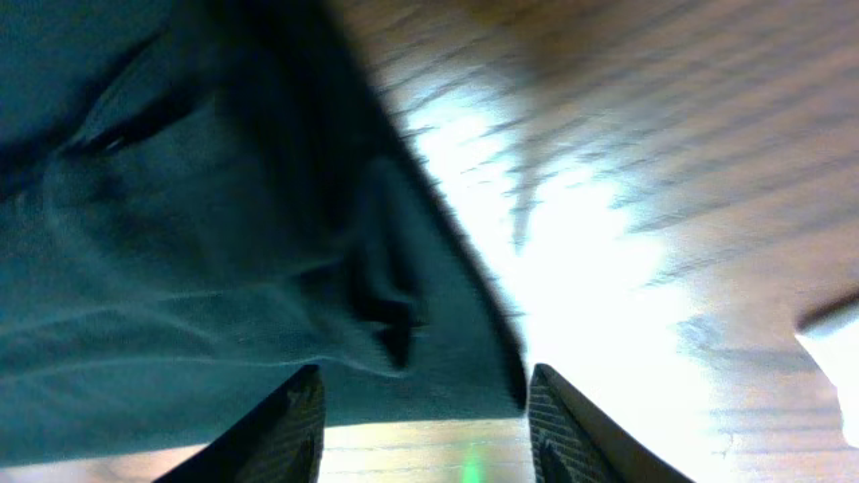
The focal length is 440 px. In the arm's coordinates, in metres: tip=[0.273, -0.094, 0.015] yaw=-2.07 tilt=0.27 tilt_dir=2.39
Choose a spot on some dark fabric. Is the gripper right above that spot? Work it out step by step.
Dark fabric: at (231, 248)
Going straight down, the gripper lands at: (432, 309)
Gap right in the image ~ -0.046 m
Gap up in the image ~ 0.023 m
Image right, in the arm's axes = (cos(yaw), sin(yaw)) = (cos(-2.07), sin(-2.07)) = (-0.479, -0.878)
Image up, in the arm's axes = (-sin(yaw), cos(yaw)) = (0.878, -0.479)
Move = gap right * image right + gap up * image up = -0.046 * (-0.479, -0.878) + 0.023 * (0.878, -0.479) = (0.042, 0.029) m
Goal = tip + move = (0.273, -0.094) + (0.042, 0.029) = (0.315, -0.065) m
Length of the move = sqrt(0.042**2 + 0.029**2) = 0.051 m
Lined up (within 0.02 m)? 0.051 >= 0.02, so no
